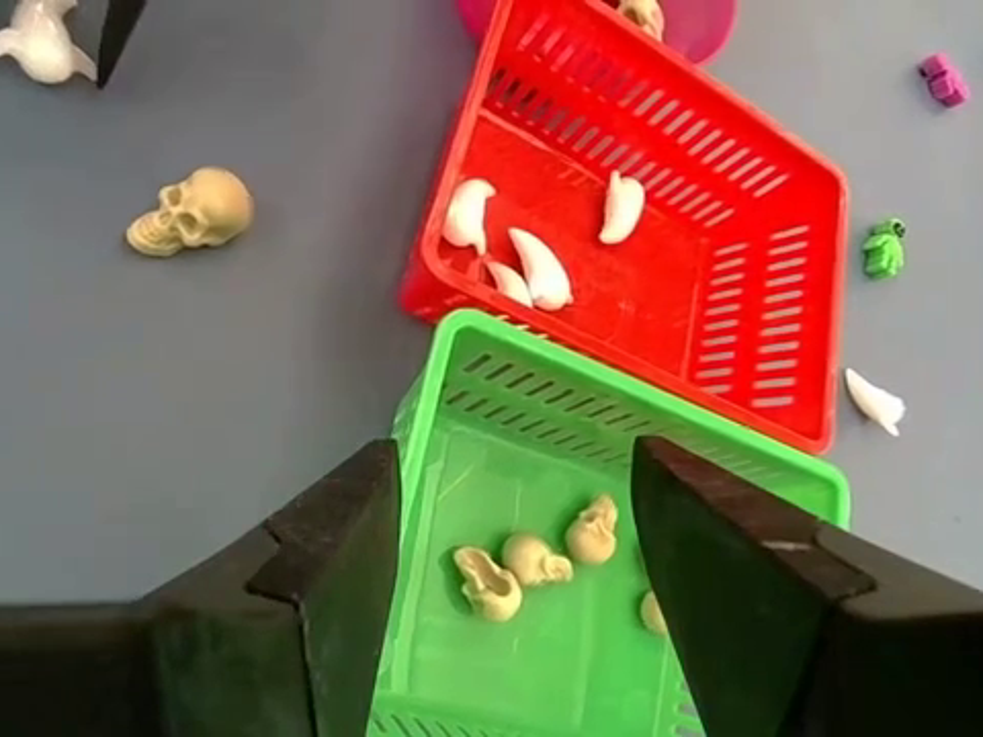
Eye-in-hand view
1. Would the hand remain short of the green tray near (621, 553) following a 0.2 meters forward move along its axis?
no
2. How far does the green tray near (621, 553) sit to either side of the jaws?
right by 0.05 meters
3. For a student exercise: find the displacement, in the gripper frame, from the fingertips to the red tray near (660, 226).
right by 0.07 meters; up by 0.02 meters; forward by 0.18 meters
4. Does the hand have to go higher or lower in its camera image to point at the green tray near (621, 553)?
down
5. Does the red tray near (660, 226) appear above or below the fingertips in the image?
above
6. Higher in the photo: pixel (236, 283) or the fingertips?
pixel (236, 283)
